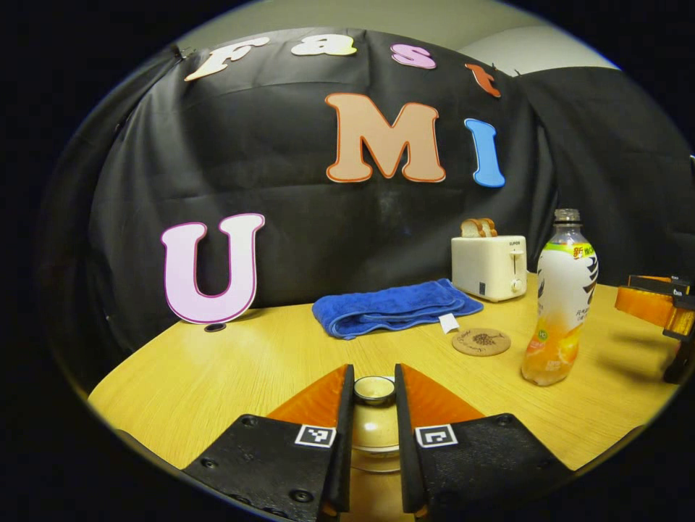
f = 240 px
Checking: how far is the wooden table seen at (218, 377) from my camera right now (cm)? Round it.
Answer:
Its depth is about 25 centimeters.
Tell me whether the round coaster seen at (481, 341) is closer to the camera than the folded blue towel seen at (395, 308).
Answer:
Yes
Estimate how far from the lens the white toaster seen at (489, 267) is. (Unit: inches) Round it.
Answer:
18 inches from the camera.
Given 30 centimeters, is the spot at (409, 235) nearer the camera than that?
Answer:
No
